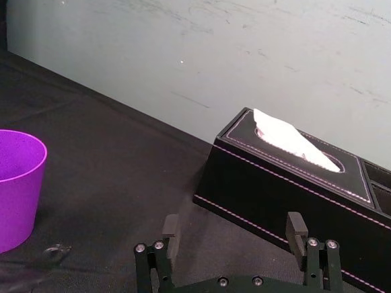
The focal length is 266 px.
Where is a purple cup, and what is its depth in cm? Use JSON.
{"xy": [15, 185], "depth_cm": 17.5}
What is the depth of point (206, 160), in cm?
41.0
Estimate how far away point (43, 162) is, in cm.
19.3
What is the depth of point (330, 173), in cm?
28.9
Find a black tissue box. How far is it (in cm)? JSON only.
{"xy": [301, 185], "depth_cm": 26.4}
